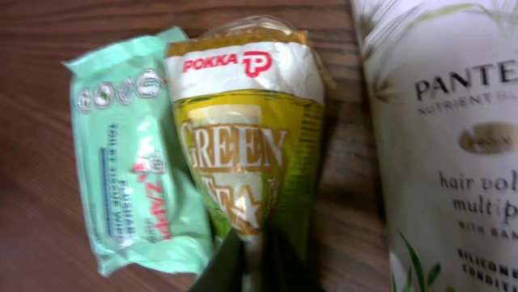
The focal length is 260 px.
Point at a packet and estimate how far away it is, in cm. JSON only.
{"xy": [247, 88], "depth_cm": 8.6}
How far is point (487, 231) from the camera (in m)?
0.068
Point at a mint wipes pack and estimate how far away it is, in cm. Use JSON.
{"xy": [146, 219], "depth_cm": 13.0}
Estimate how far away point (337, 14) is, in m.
0.115
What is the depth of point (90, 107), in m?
0.138
